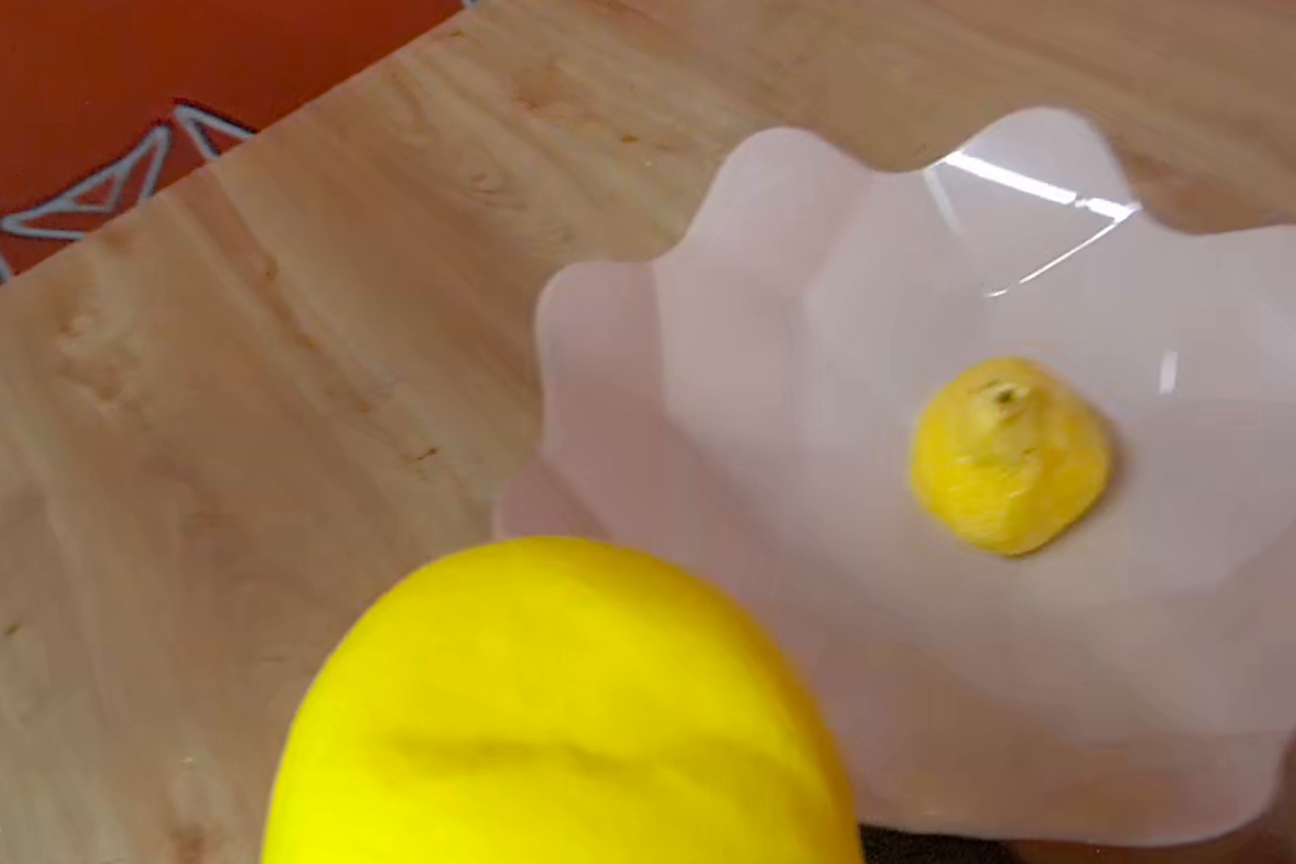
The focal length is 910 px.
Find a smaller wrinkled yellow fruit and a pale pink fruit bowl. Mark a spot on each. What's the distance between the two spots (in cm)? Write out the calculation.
Smaller wrinkled yellow fruit: at (1010, 461), depth ≈ 27.3 cm
Pale pink fruit bowl: at (1083, 693), depth ≈ 26.2 cm
Gap across the image ≈ 6.5 cm
Depth gap = 27.3 - 26.2 = 1.1 cm
Total distance = √(gap across the image² + depth gap²) = √(6.5² + 1.1²) = 6.6 cm
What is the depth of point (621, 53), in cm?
50.7
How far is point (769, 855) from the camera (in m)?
0.08
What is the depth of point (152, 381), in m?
0.43
